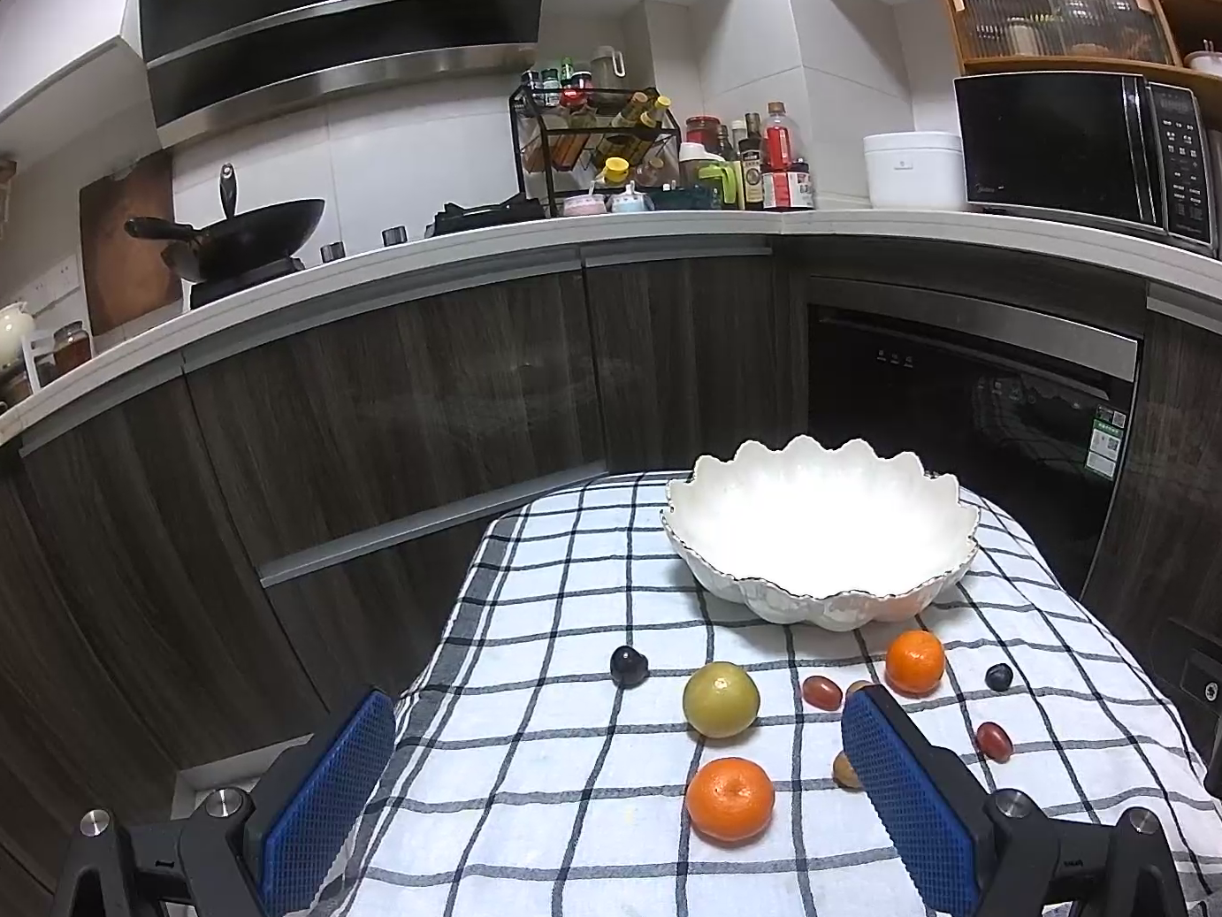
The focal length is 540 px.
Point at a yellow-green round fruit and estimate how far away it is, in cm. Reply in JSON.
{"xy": [720, 692], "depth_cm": 31.1}
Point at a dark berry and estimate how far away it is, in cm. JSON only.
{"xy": [626, 665], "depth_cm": 37.2}
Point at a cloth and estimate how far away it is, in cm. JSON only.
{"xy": [523, 884], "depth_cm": 24.5}
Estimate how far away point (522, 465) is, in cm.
82.2
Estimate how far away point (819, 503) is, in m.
0.548
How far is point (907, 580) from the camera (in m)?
0.429
